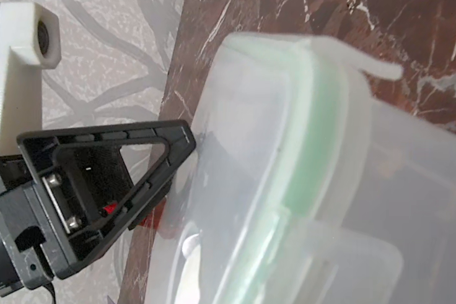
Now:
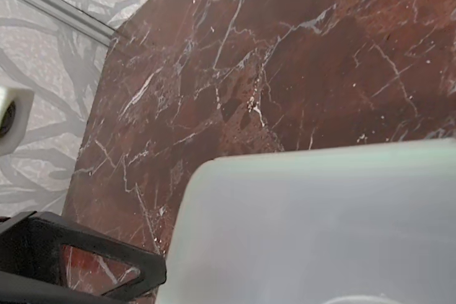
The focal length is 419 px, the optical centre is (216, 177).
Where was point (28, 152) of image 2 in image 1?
[112, 110]
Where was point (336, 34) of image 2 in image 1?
out of view
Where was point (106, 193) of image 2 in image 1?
hidden
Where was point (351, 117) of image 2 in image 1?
out of view
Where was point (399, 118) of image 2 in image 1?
out of view
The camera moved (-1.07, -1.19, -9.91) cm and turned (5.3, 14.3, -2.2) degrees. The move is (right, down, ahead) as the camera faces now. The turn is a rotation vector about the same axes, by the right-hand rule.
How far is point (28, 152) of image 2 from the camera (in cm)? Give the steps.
In image 1: (112, 110)
Lens distortion: small
Corrected for the turn = (112, 110) rotated by (-5.3, -14.3, 2.2) degrees = (-5, 138)
Parallax in x = -5 - 28 = -33 px
Pixels from centre = -5 - 216 = -221 px
Depth = (focal length * move right - pixels from centre * move ahead) / parallax = (419 * (-1.07) - (-221) * (-9.91)) / (-33) = (-448.33 - 2190.11) / (-33) = -2638.44 / (-33) = 80.0 cm
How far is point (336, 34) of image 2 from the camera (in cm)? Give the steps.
In image 1: out of view, so can't triangulate
Estimated depth: about 31.4 cm
